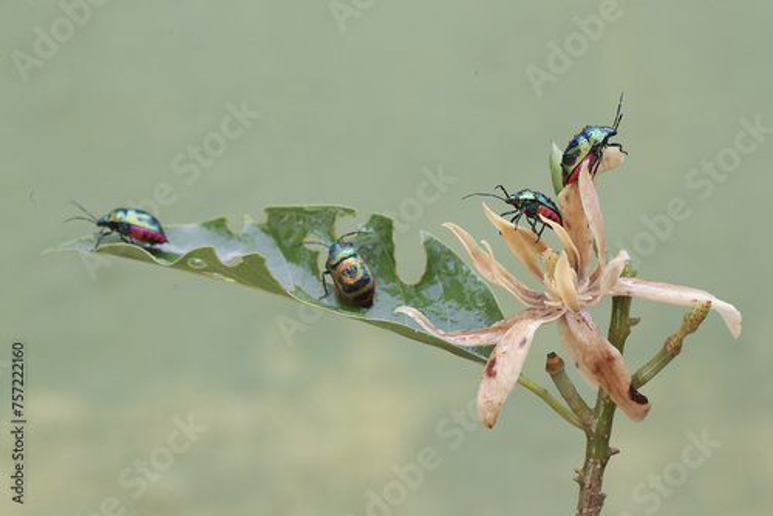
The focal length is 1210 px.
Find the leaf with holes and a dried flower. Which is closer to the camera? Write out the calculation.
Leaf with holes: pixel (302, 268), depth ≈ 27.2 cm
Dried flower: pixel (563, 300), depth ≈ 22.5 cm
Compare the depths: 22.5 < 27.2
Closer to the camera: dried flower
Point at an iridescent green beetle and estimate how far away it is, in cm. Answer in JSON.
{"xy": [127, 226], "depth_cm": 30.3}
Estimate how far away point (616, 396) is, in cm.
21.2
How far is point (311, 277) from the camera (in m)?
0.272
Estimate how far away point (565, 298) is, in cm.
22.4
